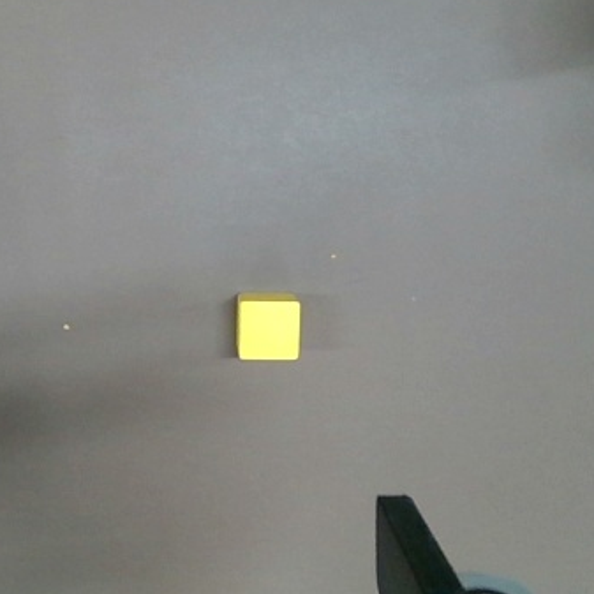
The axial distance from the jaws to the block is 40.5 cm.
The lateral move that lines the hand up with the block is 5.4 cm right.
